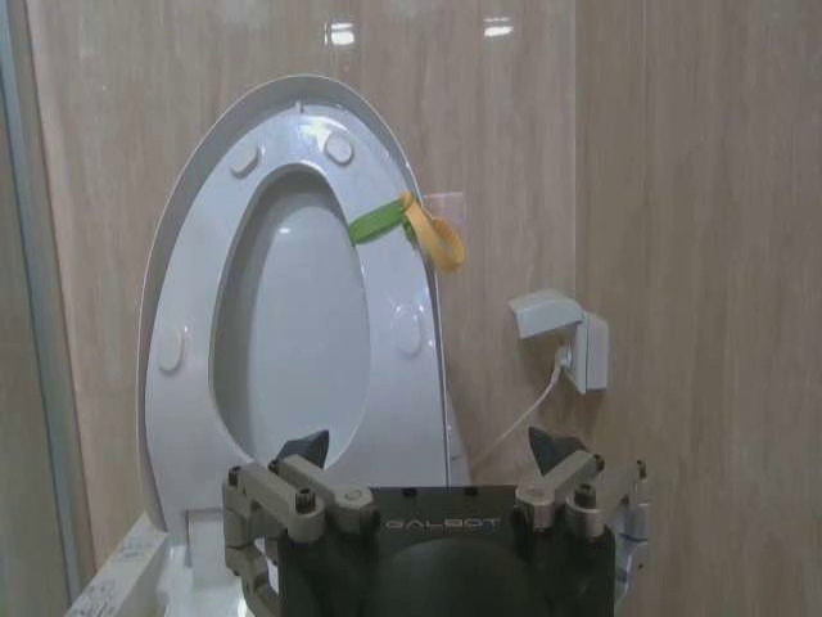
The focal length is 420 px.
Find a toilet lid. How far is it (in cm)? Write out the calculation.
Pixel: (284, 333)
Edge pixels: (142, 309), (433, 284)
Size in pixels = √((433 - 142)² + (309 - 284)²) = 292 px
Physical size ≈ 36.5 cm
Depth = focal length · physical size / size in pixels = 420 · 36.5 / 292 = 52.5 cm
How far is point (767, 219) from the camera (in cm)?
41.3
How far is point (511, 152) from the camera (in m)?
0.798
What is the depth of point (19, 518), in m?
0.781
